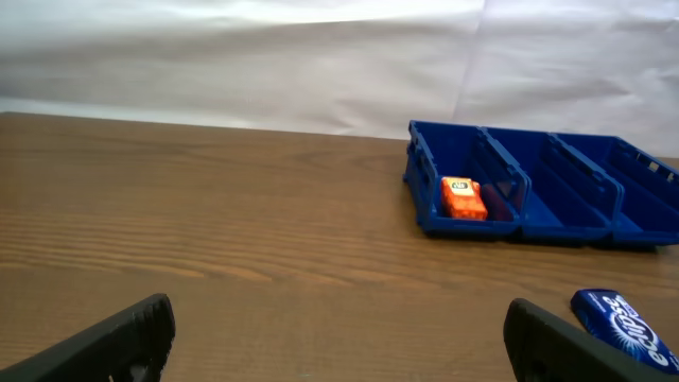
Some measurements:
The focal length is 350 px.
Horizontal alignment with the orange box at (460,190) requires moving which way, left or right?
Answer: Right
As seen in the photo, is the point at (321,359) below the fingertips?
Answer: Yes
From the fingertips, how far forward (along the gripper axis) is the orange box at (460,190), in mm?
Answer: 287 millimetres
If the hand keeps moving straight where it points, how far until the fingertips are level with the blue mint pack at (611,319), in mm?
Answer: 145 millimetres
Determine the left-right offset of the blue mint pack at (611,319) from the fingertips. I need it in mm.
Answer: Right: 219 millimetres
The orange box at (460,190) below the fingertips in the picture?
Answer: No
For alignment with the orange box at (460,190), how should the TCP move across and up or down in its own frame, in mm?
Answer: Right: 128 millimetres, down: 98 millimetres
